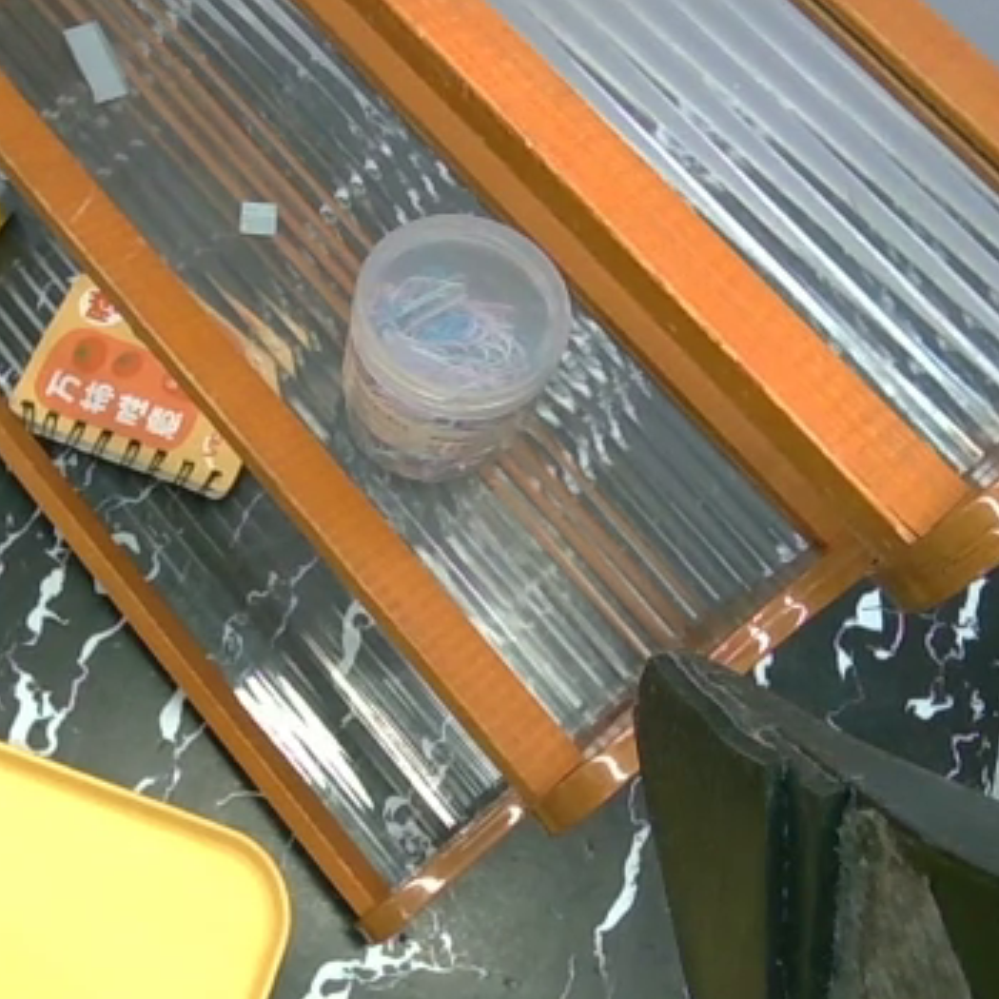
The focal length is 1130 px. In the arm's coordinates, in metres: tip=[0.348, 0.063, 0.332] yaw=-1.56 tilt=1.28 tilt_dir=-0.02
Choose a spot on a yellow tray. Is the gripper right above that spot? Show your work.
Yellow tray: pixel (109, 931)
Where the gripper would land: (246, 902)
Error right in the image ~ -0.051 m
Error up in the image ~ -0.011 m
Image right, in the arm's axes = (cos(yaw), sin(yaw)) = (cos(-1.56), sin(-1.56)) = (0.011, -1.000)
Image up, in the arm's axes = (-sin(yaw), cos(yaw)) = (1.000, 0.011)
Move = error right * image right + error up * image up = -0.051 * (0.011, -1.000) + (-0.011) * (1.000, 0.011) = (-0.012, 0.051) m
New position = tip + move = (0.348, 0.063) + (-0.012, 0.051) = (0.336, 0.114) m
Distance to move = sqrt((-0.012)**2 + 0.051**2) = 0.052 m
Lined up (within 0.02 m)? 0.052 >= 0.02, so no
